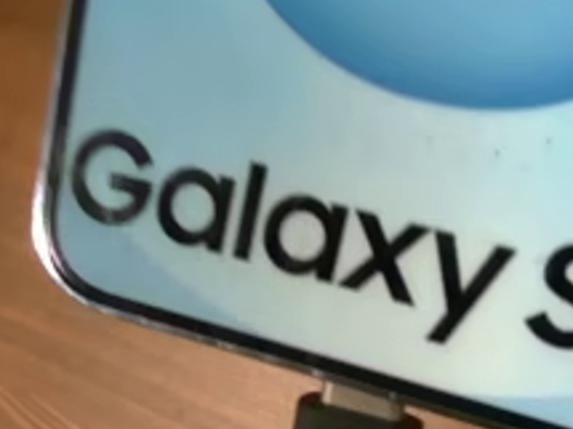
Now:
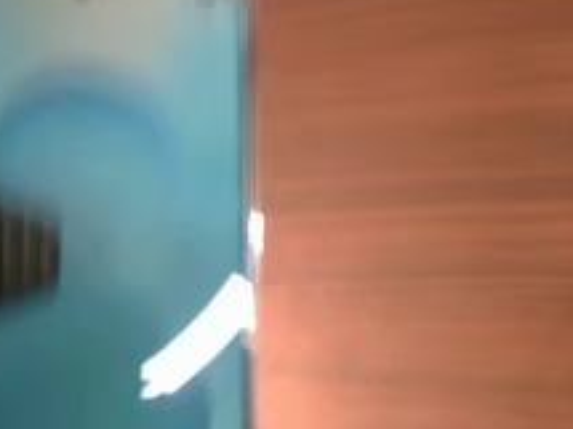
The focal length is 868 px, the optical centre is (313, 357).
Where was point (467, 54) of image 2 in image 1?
out of view
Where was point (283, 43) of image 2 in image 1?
out of view
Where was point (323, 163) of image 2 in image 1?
out of view
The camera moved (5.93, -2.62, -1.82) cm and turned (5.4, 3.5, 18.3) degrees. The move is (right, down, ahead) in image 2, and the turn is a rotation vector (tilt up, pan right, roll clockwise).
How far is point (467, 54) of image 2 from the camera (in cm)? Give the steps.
In image 1: out of view, so can't triangulate
Depth ~ 48.5 cm
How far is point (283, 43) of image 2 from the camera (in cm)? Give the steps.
In image 1: out of view, so can't triangulate
Depth ~ 54.2 cm
